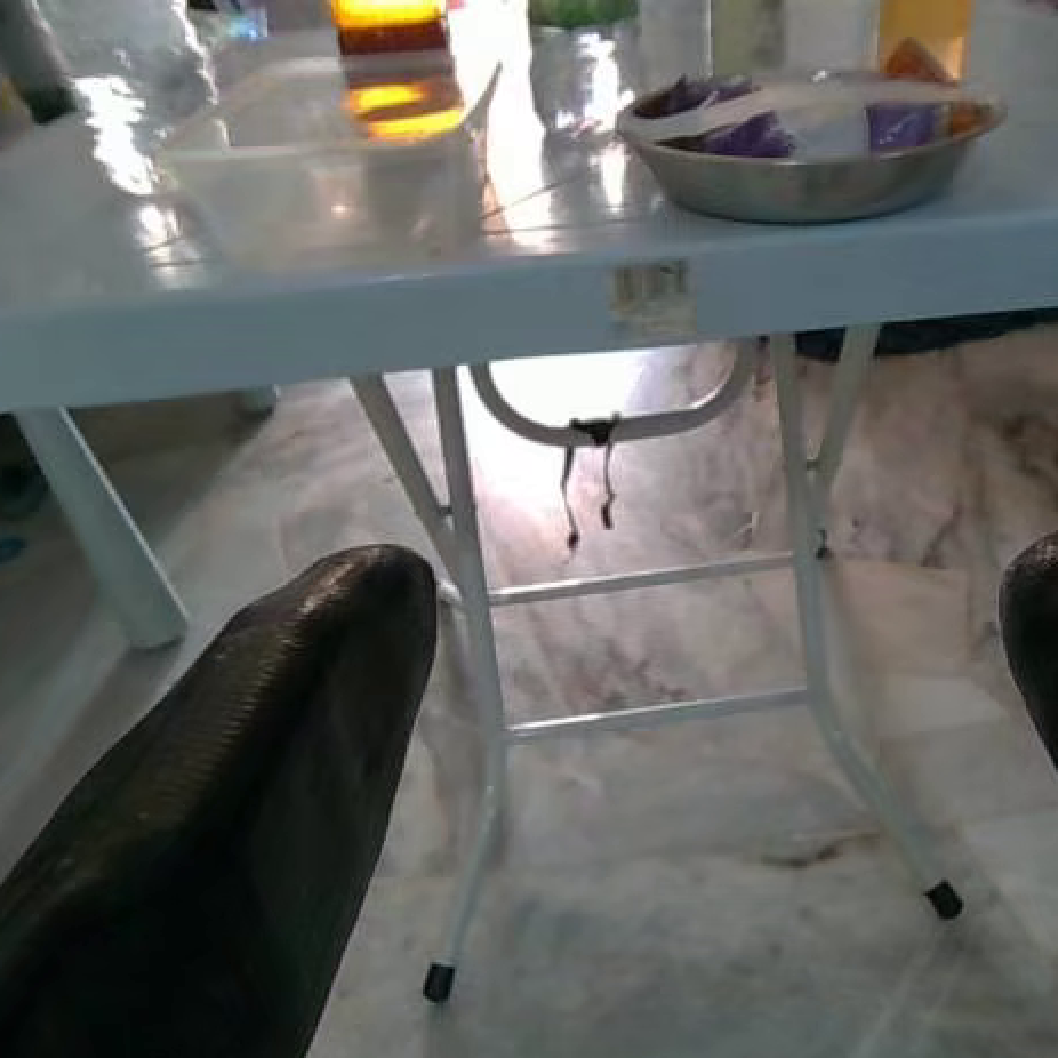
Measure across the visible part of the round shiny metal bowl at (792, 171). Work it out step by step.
True size ≈ 13.0 cm
Edge pixels: (661, 185), (966, 154)
Apparent size = √((966 - 661)² + (185 - 154)²) = 307 px
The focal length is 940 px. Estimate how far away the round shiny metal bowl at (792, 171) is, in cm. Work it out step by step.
Depth = focal length · true size / apparent size = 940 · 13.0 / 307 = 39.8 cm
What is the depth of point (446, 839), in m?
1.05
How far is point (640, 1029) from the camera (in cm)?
86.6
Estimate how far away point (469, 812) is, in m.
1.08
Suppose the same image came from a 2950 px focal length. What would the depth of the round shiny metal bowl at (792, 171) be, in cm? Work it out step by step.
Depth = focal length · true size / apparent size = 2950 · 13.0 / 307 = 124.9 cm
